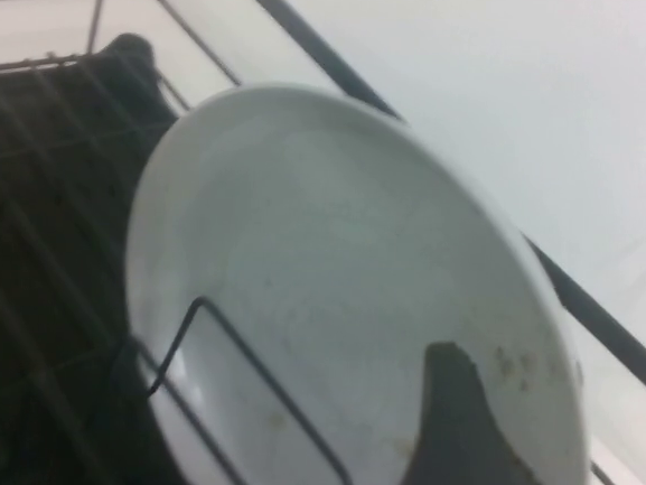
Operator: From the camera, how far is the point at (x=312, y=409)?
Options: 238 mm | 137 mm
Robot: 238 mm
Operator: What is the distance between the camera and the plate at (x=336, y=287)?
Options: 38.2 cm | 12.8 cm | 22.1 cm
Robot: 22.1 cm
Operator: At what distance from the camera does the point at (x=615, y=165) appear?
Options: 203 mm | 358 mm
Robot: 358 mm
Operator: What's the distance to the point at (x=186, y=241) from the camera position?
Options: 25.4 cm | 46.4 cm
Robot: 25.4 cm
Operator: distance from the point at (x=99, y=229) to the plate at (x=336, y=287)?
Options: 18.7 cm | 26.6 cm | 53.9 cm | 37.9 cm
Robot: 18.7 cm
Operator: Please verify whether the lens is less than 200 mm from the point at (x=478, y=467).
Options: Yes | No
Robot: Yes
